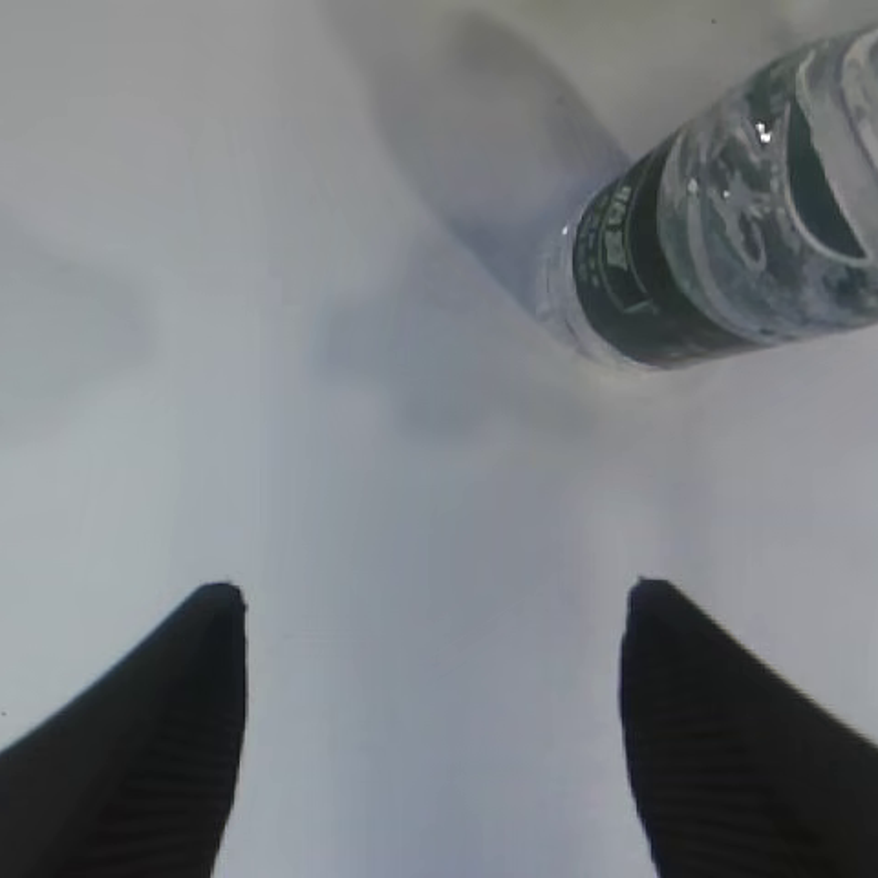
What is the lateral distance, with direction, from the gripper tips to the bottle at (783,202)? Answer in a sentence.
The left/right displacement of the bottle at (783,202) relative to the tool tip is 6.6 centimetres to the right.
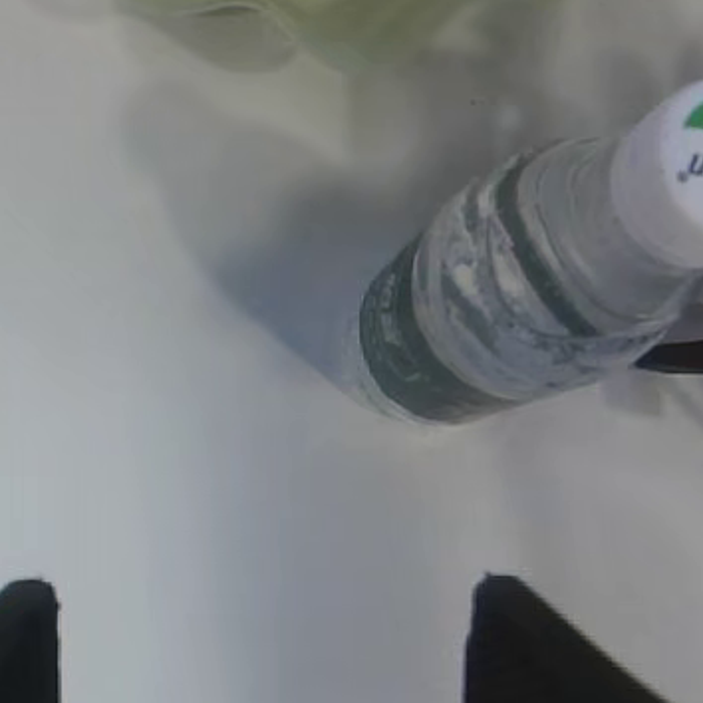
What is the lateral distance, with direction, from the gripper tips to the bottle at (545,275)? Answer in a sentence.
The left/right displacement of the bottle at (545,275) relative to the tool tip is 6.2 centimetres to the right.
